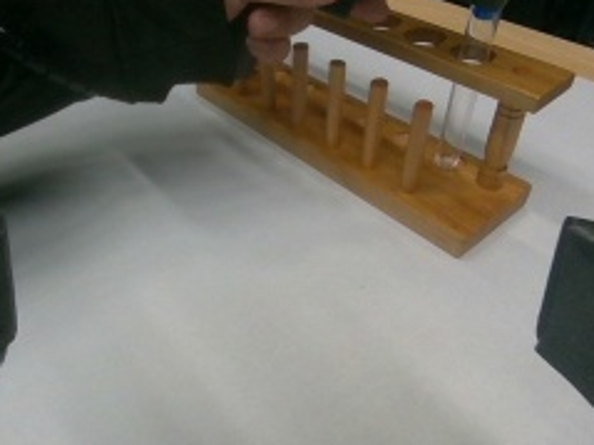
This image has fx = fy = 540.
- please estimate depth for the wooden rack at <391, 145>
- The camera is 35.4 cm from the wooden rack at <391, 145>.
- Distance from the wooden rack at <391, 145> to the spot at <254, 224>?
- About 10.4 cm apart.
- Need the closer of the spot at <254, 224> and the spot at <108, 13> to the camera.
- The spot at <108, 13>, by the look of it.
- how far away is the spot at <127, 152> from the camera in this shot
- It's 36.8 cm away.
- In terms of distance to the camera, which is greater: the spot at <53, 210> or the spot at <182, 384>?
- The spot at <53, 210>, by depth.
